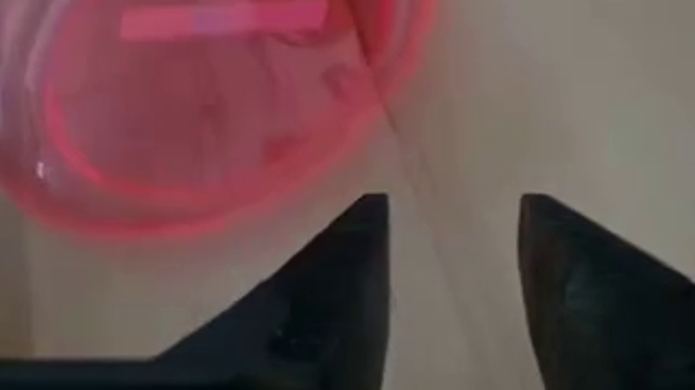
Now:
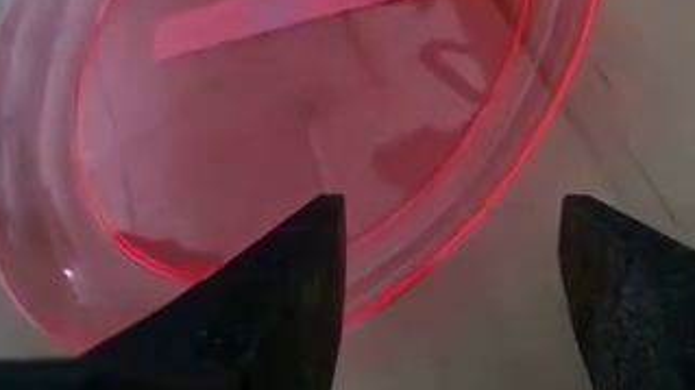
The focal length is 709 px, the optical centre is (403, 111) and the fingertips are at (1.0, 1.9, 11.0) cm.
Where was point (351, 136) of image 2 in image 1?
[250, 118]
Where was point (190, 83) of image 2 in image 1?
[141, 59]
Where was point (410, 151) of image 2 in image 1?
[285, 135]
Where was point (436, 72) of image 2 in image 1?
[312, 87]
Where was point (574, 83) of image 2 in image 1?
[400, 111]
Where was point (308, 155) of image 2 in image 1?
[217, 124]
